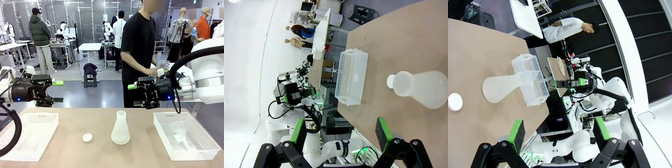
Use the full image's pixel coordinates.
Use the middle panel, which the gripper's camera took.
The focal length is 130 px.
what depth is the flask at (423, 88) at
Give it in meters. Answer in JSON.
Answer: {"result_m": 0.209}
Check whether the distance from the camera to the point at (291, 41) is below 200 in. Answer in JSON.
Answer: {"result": true}
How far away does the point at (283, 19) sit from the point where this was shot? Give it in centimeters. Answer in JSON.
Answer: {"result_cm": 386.1}
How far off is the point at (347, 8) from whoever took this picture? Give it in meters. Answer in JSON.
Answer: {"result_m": 3.215}
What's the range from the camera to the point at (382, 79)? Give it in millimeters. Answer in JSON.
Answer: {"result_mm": 506}
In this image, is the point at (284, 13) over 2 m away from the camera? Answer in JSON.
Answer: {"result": true}
